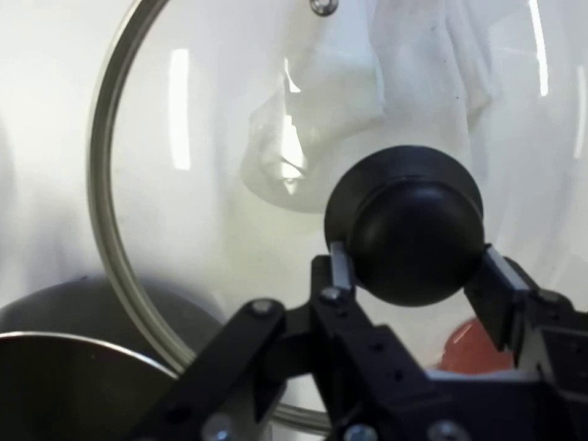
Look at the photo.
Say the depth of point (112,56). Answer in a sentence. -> The distance between the lens and point (112,56) is 17.8 cm.
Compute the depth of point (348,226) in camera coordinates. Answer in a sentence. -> Point (348,226) sits 15.9 cm from the camera.
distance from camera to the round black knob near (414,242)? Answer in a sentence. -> Looking through the camera, the round black knob near (414,242) is about 14.8 cm away.
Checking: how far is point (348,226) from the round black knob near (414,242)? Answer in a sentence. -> The estimated distance from the round black knob near (414,242) to point (348,226) is 2.4 cm.
